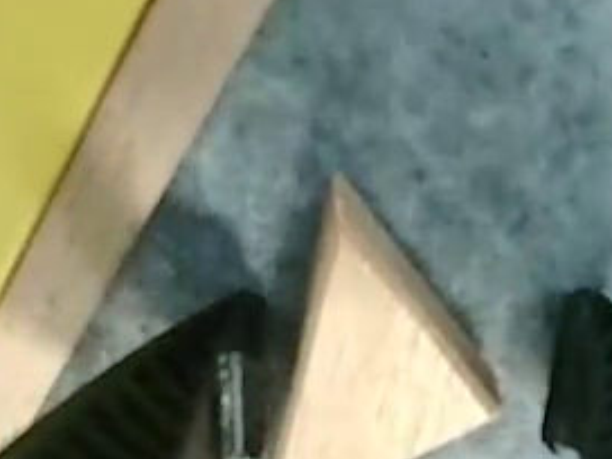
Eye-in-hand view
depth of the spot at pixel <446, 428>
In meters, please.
Somewhere near 0.119 m.
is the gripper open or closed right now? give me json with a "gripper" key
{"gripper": "open"}
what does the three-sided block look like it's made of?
light-coloured wood
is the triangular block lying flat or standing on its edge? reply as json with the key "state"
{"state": "lying flat"}
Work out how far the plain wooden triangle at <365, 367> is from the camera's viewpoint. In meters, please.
0.115 m.
